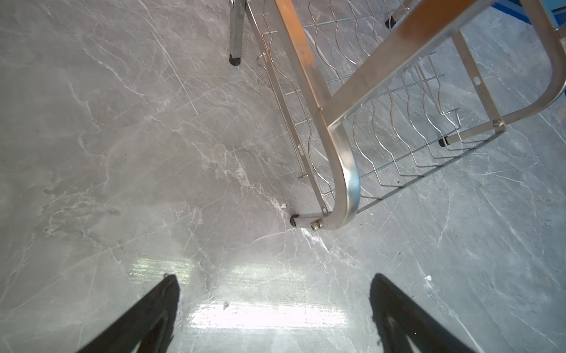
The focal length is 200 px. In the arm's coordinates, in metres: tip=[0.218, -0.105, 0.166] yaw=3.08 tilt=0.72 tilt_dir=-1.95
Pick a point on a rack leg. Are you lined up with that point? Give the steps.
Rack leg: pixel (234, 34)
Spot straight below the gripper: (240, 246)
Error right in the image ≈ -0.018 m
Error up in the image ≈ 0.234 m
Image right, in the arm's axes = (cos(yaw), sin(yaw)) = (cos(3.08), sin(3.08)) = (-0.998, 0.062)
Image up, in the arm's axes = (-sin(yaw), cos(yaw)) = (-0.062, -0.998)
Move = error right * image right + error up * image up = -0.018 * (-0.998, 0.062) + 0.234 * (-0.062, -0.998) = (0.003, -0.235) m
Goal = tip + move = (0.218, -0.105) + (0.003, -0.235) = (0.221, -0.340) m
Distance to move = sqrt(0.003^2 + (-0.235)^2) = 0.235 m
Lined up (within 0.02 m)? 0.235 >= 0.02, so no
